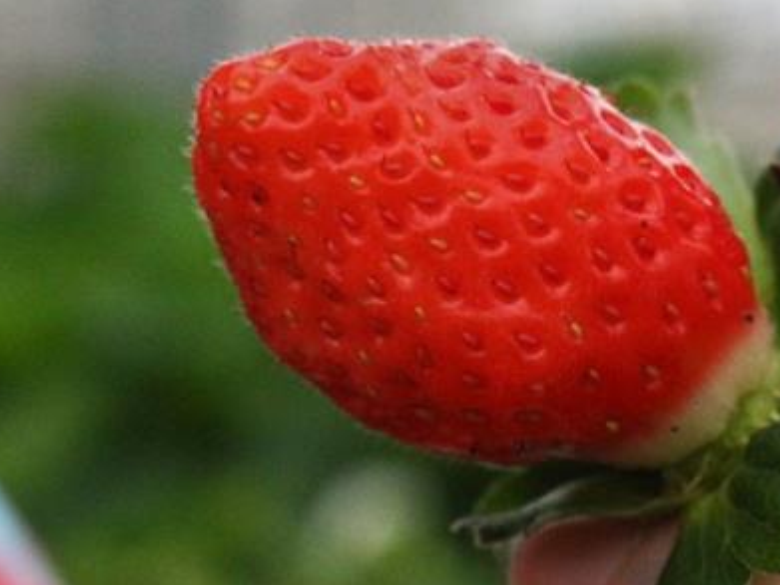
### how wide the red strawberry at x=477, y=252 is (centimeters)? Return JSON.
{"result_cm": 3.0}

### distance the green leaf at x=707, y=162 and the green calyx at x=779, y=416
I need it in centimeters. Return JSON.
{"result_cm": 2.7}

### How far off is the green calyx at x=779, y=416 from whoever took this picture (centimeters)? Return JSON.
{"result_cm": 27.4}

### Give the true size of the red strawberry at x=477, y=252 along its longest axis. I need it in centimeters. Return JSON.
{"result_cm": 4.7}

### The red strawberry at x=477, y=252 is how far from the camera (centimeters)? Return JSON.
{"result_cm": 26.9}

